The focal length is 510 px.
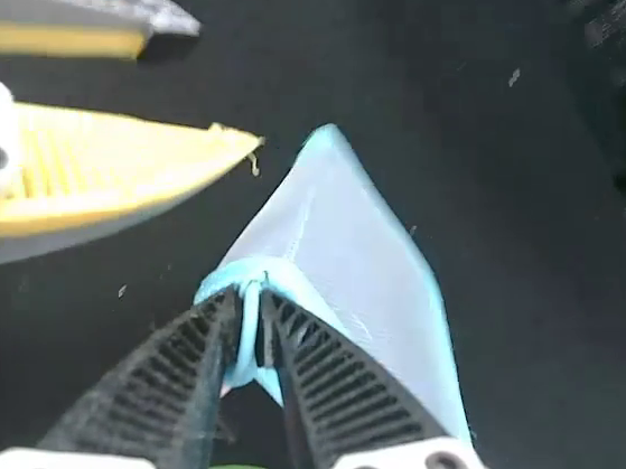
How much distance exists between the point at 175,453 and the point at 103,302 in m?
0.206

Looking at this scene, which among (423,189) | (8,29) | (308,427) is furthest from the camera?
(423,189)

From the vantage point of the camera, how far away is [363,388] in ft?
0.326

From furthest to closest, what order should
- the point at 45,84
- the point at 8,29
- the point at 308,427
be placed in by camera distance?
the point at 45,84 → the point at 8,29 → the point at 308,427

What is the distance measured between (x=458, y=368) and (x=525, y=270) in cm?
9.3

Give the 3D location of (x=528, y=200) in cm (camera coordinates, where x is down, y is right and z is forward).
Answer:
(-2.5, 16.0, 38.7)

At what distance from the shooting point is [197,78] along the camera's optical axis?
308mm

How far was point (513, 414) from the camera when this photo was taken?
13.64 inches

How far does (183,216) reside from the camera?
28.8 centimetres

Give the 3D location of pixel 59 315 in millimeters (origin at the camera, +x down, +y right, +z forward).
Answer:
(41, -129, 256)

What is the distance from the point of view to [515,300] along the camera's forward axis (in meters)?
0.365

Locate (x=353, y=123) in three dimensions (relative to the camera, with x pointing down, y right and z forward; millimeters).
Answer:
(-75, 27, 344)

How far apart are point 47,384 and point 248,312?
17.4cm

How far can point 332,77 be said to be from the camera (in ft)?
1.130

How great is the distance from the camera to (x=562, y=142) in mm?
411

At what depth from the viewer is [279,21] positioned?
33.8 centimetres

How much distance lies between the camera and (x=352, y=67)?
35.2 cm

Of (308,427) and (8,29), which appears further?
(8,29)

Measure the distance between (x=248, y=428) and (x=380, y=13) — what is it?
29.4 centimetres

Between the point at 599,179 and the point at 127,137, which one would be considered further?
the point at 599,179

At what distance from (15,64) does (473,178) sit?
0.300 metres

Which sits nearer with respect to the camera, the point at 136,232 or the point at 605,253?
the point at 136,232

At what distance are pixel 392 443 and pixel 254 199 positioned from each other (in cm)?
23.1
